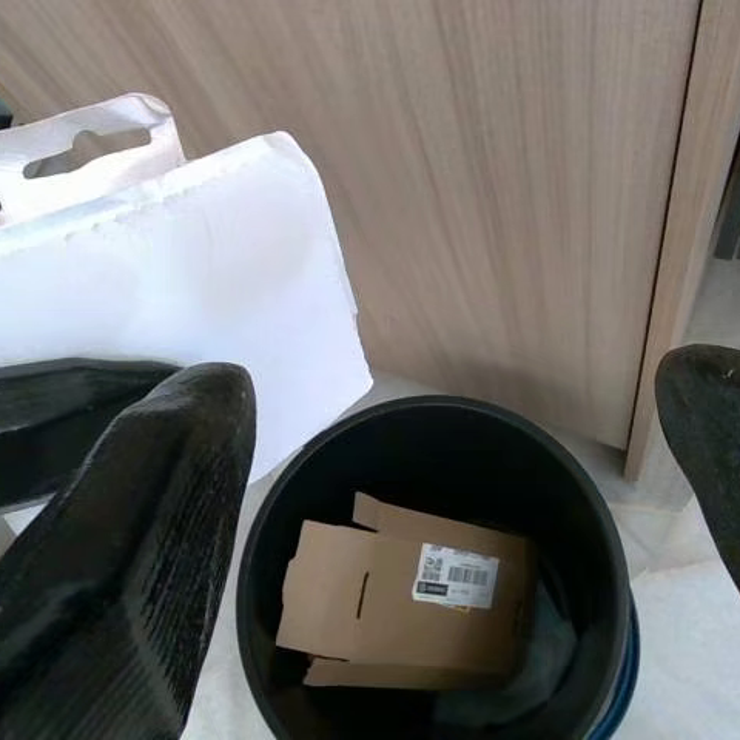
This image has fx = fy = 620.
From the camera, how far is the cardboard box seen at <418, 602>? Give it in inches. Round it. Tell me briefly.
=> The distance between the lens and the cardboard box seen at <418, 602> is 23 in.
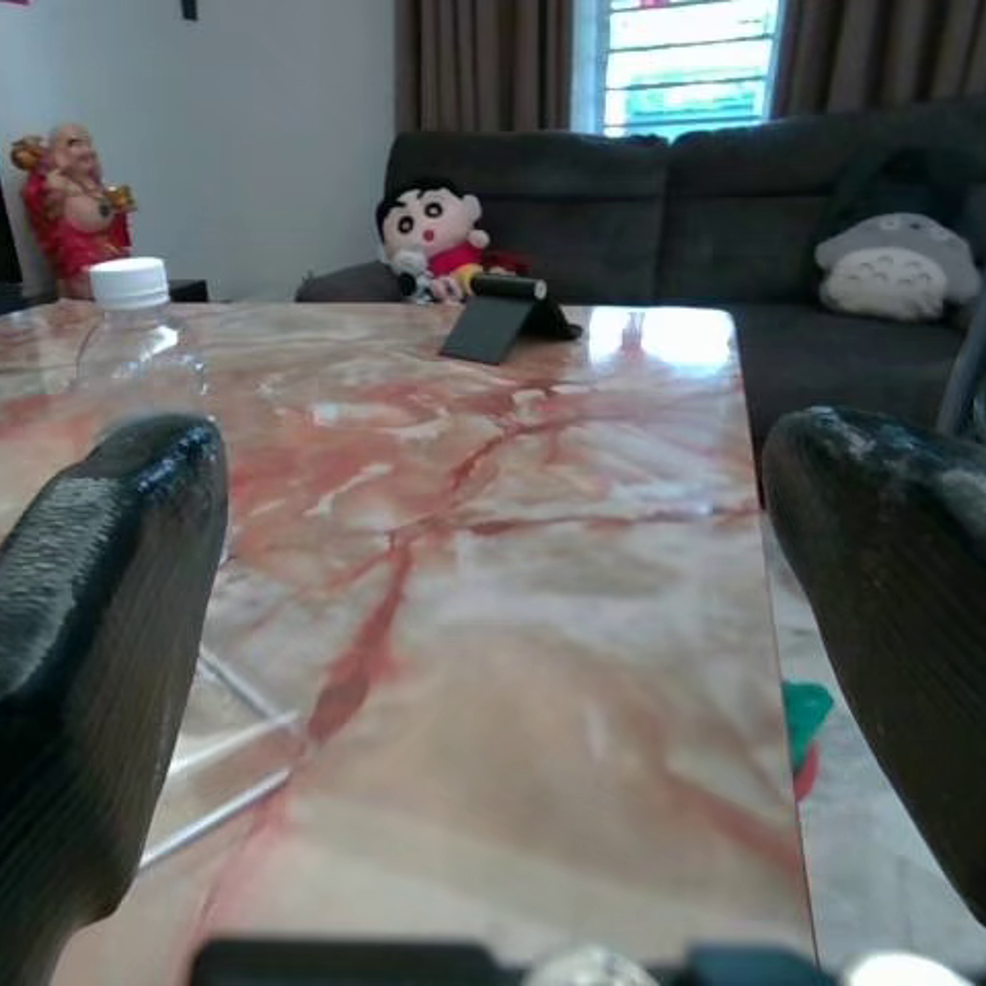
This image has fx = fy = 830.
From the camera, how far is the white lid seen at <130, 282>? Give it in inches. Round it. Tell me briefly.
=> The distance between the lens and the white lid seen at <130, 282> is 13 in.
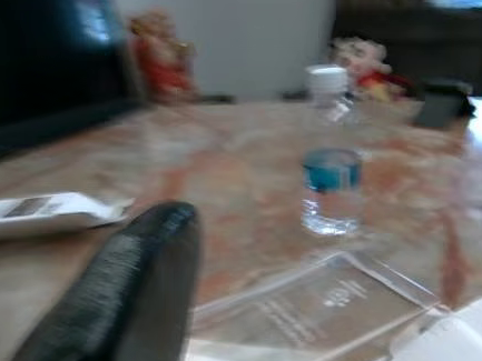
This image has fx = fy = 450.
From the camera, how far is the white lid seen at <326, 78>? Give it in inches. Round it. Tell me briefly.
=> The distance between the lens and the white lid seen at <326, 78> is 13 in.
